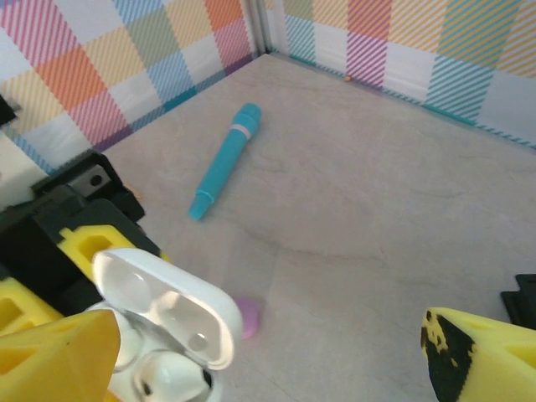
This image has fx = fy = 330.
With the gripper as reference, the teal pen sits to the left.
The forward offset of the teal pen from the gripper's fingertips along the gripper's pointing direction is 16.6 inches.
